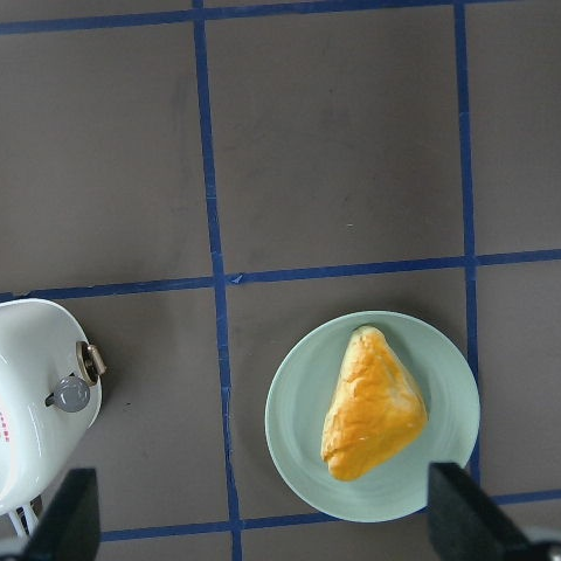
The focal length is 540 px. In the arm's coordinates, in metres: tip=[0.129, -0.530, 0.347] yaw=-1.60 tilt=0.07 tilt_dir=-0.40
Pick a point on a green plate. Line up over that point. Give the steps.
Green plate: at (299, 434)
Spot straight below the gripper: (224, 330)
Gap right in the picture ~ 0.071 m
Gap up in the picture ~ -0.100 m
Picture right, in the arm's axes = (cos(yaw), sin(yaw)) = (cos(-1.60), sin(-1.60)) = (-0.029, -1.000)
Picture up, in the arm's axes = (-sin(yaw), cos(yaw)) = (1.000, -0.029)
Move = gap right * picture right + gap up * picture up = 0.071 * (-0.029, -1.000) + (-0.100) * (1.000, -0.029) = (-0.102, -0.068) m
New position = tip + move = (0.129, -0.530) + (-0.102, -0.068) = (0.027, -0.598) m
Distance to move = sqrt((-0.102)**2 + (-0.068)**2) = 0.123 m
Lined up already (within 0.02 m)? 0.123 >= 0.02, so no
